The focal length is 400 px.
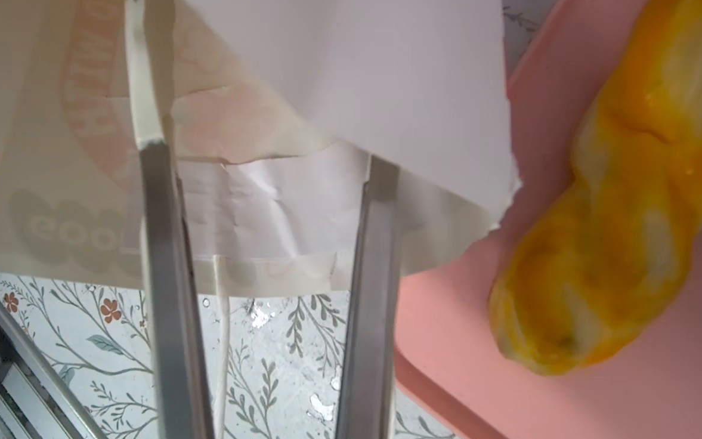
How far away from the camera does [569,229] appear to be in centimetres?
17.1

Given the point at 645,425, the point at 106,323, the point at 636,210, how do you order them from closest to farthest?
the point at 636,210 → the point at 645,425 → the point at 106,323

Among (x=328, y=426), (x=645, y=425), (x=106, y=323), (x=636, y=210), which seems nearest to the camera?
(x=636, y=210)

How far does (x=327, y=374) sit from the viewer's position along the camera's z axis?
211mm

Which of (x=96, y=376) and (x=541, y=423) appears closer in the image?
(x=541, y=423)

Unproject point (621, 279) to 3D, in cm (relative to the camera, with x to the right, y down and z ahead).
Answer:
(9.4, 2.1, 16.4)

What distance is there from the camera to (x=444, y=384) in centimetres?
19.9

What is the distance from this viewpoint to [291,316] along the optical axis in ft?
0.705

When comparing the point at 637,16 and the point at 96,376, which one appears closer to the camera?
the point at 637,16

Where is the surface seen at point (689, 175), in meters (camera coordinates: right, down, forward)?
(0.113, -0.013, 0.164)

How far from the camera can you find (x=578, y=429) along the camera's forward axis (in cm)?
19.0

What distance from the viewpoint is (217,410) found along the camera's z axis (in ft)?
0.725

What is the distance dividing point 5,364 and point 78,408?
68 millimetres

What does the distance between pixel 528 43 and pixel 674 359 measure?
136 millimetres

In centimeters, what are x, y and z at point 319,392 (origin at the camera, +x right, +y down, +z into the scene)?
(-1.8, 8.7, 21.2)

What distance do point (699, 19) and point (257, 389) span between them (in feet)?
0.764

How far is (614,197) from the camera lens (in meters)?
0.164

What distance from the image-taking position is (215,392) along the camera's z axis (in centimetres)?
22.2

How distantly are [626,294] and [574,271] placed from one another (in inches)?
0.68

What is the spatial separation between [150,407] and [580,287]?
235 mm

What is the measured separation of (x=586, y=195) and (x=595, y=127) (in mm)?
25

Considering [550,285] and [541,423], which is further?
[541,423]

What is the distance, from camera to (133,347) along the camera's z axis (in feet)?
0.761
